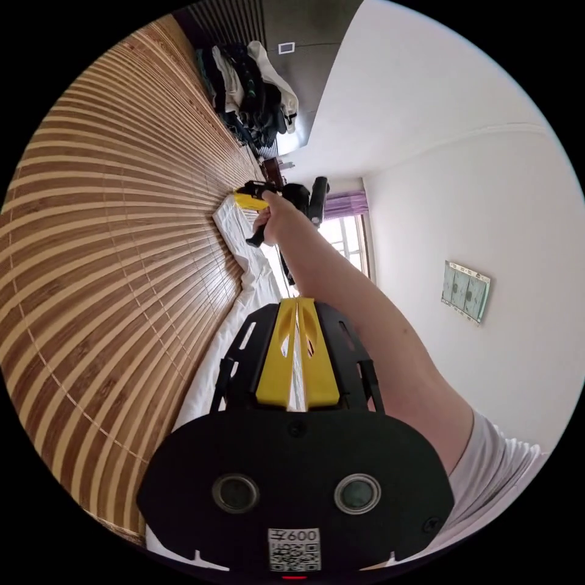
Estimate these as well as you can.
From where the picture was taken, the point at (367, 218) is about 4.762 m away.
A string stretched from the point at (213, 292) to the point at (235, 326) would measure 0.070 m.
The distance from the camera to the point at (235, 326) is 0.273 m.
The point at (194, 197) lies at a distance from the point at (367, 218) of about 5.646 m.
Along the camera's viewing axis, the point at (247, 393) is 0.063 m out.
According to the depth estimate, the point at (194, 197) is 0.211 m from the camera.
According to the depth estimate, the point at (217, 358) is 0.198 m from the camera.
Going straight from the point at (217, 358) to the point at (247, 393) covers 0.160 m.
